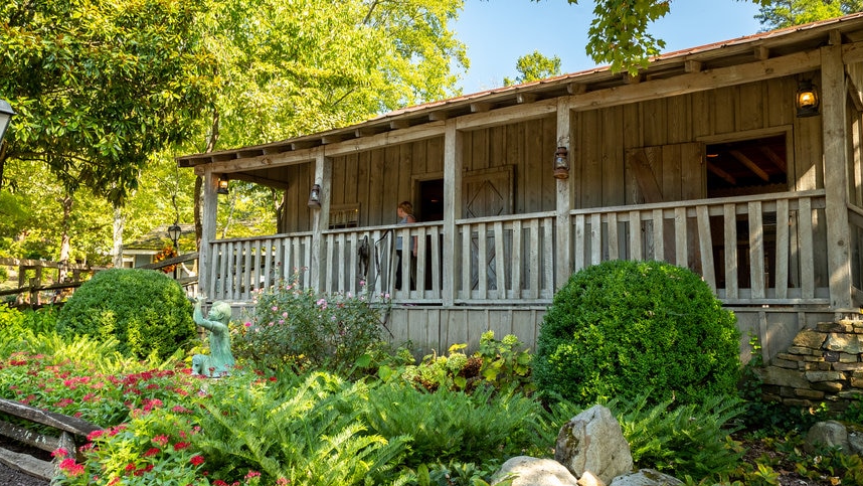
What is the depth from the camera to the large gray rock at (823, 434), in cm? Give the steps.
Opposite edges: (804, 436), (848, 436)
Real size across the line of sight ≈ 34.7 cm
Size in pixels = 848 − 804 = 44 px
Focal length ≈ 630 px
Distance from the camera = focal length × real size ÷ size in pixels = 630 × 34.7 ÷ 44 = 496.8 cm
